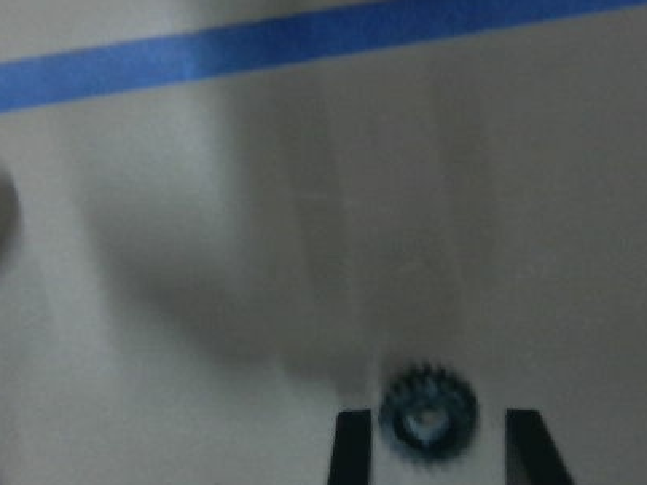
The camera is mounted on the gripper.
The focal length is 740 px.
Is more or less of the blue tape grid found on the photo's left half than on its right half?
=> more
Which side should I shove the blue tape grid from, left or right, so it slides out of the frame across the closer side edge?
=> right
